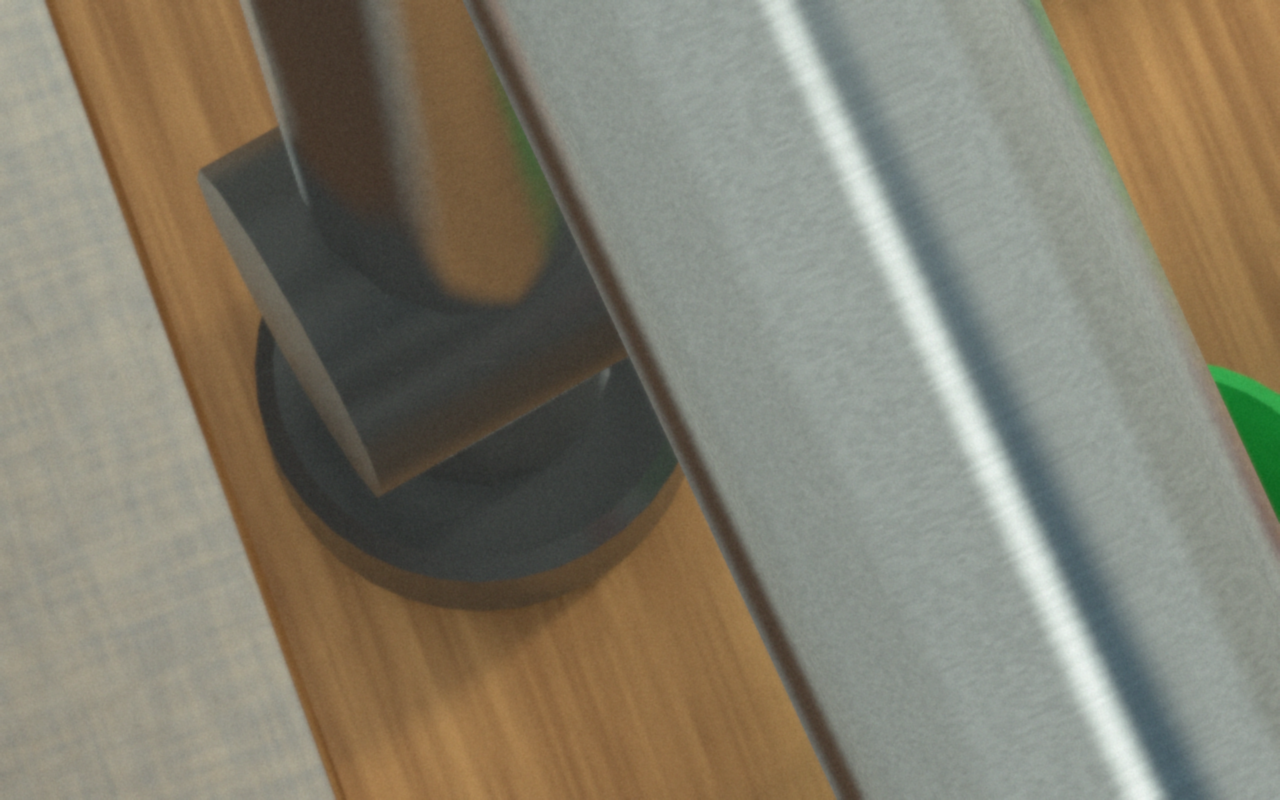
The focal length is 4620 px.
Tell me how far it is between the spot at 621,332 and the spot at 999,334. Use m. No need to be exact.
Roughly 0.04 m
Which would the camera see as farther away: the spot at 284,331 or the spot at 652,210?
The spot at 284,331
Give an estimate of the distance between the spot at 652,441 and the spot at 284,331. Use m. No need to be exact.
Roughly 0.10 m
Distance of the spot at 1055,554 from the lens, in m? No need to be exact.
Roughly 0.44 m
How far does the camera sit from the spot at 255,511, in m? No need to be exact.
Roughly 0.96 m
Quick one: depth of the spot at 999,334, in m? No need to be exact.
Roughly 0.44 m
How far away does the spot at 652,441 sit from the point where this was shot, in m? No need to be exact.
Roughly 0.92 m
